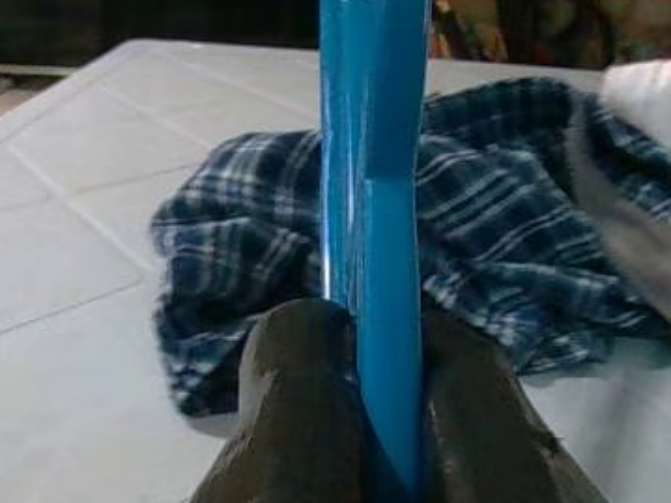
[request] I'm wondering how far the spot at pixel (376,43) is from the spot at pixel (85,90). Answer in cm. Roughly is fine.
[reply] Just about 58 centimetres.
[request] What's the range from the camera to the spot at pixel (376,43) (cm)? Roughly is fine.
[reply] 8 centimetres from the camera.
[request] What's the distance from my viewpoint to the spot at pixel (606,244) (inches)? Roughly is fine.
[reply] That's 12 inches.
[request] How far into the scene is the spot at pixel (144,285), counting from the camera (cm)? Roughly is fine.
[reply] The spot at pixel (144,285) sits about 32 centimetres away.
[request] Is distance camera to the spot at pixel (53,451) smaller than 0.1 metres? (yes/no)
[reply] No.
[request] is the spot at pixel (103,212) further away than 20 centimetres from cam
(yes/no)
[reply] Yes.
